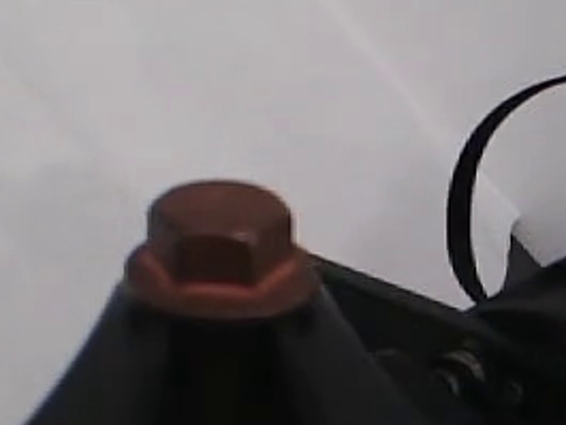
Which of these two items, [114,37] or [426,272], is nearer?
[114,37]

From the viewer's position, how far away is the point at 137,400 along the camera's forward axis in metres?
0.09

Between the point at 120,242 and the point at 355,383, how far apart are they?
316 millimetres

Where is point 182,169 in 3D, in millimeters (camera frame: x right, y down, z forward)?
(-44, -18, 463)

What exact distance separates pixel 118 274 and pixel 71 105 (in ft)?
0.26

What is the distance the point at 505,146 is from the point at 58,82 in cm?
39.2

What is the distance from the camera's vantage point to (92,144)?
1.390 ft

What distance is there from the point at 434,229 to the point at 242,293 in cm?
52.9

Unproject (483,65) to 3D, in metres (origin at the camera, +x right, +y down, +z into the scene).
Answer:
(0.135, -0.099, 0.715)

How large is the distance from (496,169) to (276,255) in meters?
0.65

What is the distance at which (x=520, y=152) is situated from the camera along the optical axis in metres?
0.73

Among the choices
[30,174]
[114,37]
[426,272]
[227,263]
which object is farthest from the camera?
[426,272]

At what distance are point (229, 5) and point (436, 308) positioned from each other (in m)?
0.42

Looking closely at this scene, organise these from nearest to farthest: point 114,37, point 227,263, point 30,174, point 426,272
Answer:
1. point 227,263
2. point 30,174
3. point 114,37
4. point 426,272

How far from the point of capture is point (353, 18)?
72.8cm

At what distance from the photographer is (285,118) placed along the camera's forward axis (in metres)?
0.56

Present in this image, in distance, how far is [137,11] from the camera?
0.51 m

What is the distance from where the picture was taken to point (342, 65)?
67.1 centimetres

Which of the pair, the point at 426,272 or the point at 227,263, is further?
the point at 426,272

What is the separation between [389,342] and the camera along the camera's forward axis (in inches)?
7.86

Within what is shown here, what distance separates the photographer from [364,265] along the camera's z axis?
1.766 ft

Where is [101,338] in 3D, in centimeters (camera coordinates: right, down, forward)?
(-1.7, 1.2, 10.1)
